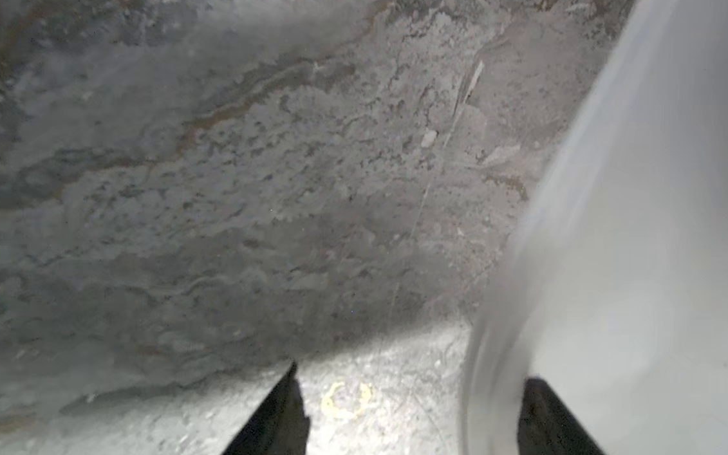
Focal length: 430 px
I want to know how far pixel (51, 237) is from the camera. 11.9 cm
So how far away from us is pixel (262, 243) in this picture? 12.8 cm
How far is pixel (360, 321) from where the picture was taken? 13.5 cm
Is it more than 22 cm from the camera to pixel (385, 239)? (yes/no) no
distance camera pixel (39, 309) 12.1 cm
